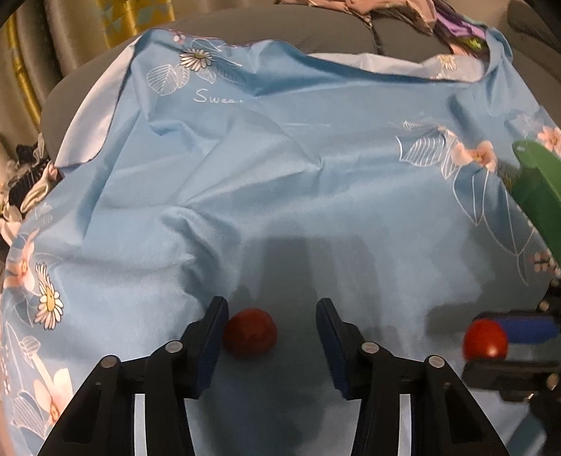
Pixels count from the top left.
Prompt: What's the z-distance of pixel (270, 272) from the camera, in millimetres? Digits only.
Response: 151

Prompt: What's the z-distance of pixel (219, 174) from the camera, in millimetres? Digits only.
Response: 179

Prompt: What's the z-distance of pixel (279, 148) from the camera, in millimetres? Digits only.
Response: 189

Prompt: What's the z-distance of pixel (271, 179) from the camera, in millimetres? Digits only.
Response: 168

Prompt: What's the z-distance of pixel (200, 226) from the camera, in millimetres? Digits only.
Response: 150

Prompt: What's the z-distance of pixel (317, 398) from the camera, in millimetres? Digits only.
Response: 99

